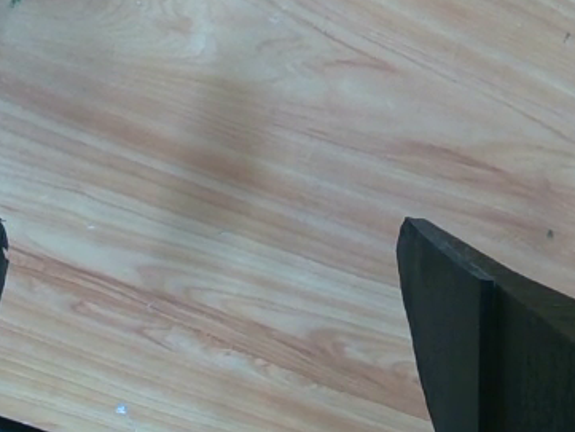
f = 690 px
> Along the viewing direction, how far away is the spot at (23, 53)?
around 244 mm
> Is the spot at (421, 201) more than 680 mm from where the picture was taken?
nope
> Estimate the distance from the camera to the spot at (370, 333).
around 294 mm
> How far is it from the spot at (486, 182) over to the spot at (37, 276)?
around 184 mm
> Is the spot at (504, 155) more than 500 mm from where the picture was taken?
nope
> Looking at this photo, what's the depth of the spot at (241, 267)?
around 278 mm
